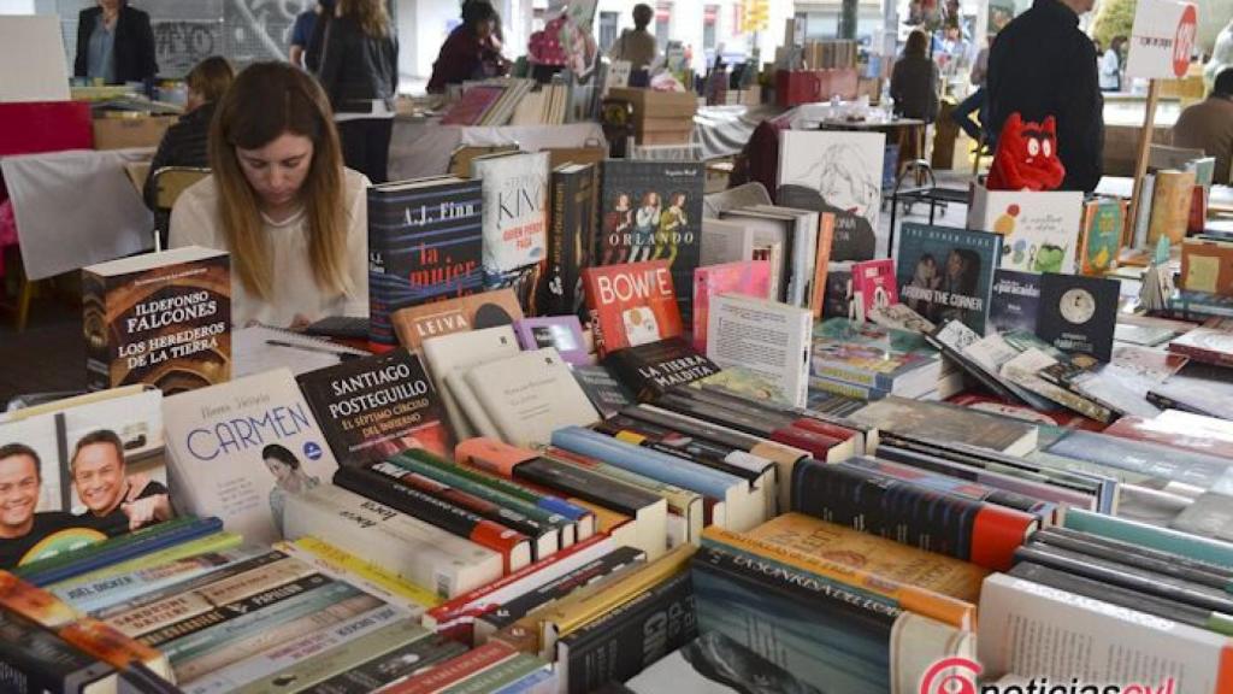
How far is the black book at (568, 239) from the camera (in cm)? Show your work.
Edges: (575, 163), (561, 315)
Actual size ~ 29.8 cm
Size in the image = sqrt((575 - 561)**2 + (315 - 163)**2) = 153 px
Focal length ~ 1180 px
Depth = focal length * actual size / size in the image = 1180 * 29.8 / 153 = 229.8 cm
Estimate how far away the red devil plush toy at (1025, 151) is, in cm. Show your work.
Edges: (986, 175), (1065, 175)
Actual size ~ 22.4 cm
Size in the image = 1065 - 986 = 79 px
Depth = focal length * actual size / size in the image = 1180 * 22.4 / 79 = 334.6 cm
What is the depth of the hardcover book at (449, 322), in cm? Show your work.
Edges: (395, 334), (518, 299)
Actual size ~ 21.1 cm
Size in the image = sqrt((518 - 395)**2 + (334 - 299)**2) = 128 px
Depth = focal length * actual size / size in the image = 1180 * 21.1 / 128 = 194.5 cm
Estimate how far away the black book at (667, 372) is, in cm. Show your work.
Edges: (600, 361), (720, 369)
Actual size ~ 20.9 cm
Size in the image = sqrt((720 - 600)**2 + (369 - 361)**2) = 120 px
Depth = focal length * actual size / size in the image = 1180 * 20.9 / 120 = 205.5 cm
